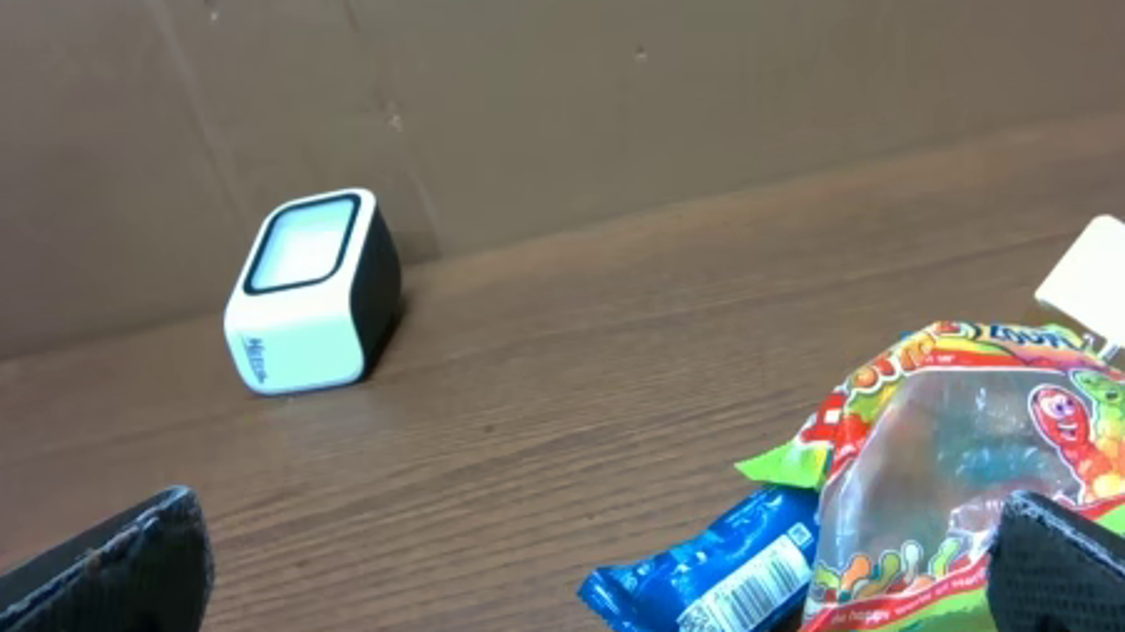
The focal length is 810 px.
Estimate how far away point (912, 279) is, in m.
0.451
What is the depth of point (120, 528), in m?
0.080
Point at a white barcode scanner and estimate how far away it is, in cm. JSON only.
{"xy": [309, 294], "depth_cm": 50.0}
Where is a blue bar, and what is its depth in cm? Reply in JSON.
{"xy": [715, 590], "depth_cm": 25.9}
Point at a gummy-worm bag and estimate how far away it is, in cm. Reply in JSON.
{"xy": [976, 466], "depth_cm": 23.8}
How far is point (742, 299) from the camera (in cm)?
47.9
